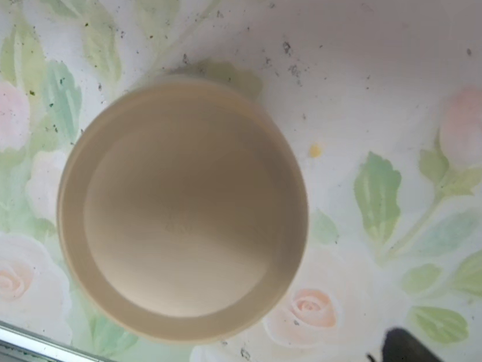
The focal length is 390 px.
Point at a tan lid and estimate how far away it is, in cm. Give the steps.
Location: (184, 214)
Edges: (74, 274), (291, 151)
Apparent size = √((291 − 74)² + (274 − 151)²) = 249 px
Real size ≈ 8.3 cm
Distance from the camera = focal length × real size / apparent size = 390 × 8.3 / 249 = 13.0 cm
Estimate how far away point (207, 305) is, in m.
0.134
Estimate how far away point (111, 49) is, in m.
0.225
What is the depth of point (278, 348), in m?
0.253
